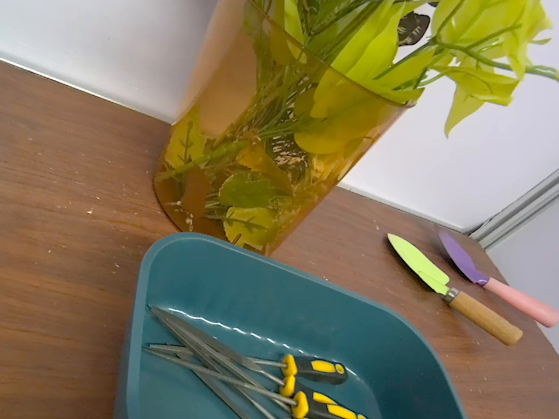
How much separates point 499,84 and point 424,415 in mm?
213

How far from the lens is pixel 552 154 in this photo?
0.794 metres

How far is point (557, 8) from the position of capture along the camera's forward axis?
609 millimetres

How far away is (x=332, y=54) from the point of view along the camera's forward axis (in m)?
0.309

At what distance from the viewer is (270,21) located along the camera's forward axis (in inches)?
11.56

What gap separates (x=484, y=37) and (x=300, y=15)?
11.0 centimetres

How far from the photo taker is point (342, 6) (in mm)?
301

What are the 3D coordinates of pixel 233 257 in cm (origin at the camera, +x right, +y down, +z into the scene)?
(-3.1, 3.1, 26.3)

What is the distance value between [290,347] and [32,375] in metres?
0.202

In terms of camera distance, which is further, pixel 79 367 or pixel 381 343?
pixel 381 343

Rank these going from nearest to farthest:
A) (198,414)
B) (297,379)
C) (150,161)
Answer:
1. (198,414)
2. (297,379)
3. (150,161)

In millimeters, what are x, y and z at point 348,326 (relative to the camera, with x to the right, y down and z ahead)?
(53, 91, 333)

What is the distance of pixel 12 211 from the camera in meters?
0.252

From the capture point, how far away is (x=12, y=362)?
7.25 inches

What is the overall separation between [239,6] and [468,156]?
0.533 meters

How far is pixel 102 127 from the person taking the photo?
1.264 ft

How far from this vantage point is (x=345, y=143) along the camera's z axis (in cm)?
33.0

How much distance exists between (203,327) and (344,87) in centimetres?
17.8

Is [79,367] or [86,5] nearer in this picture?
[79,367]

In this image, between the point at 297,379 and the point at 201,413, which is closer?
the point at 201,413

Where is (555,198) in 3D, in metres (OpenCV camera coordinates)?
(0.436, -0.002, 0.804)

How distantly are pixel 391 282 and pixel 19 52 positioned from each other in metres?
0.483

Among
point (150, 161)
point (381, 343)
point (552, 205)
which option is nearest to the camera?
point (381, 343)
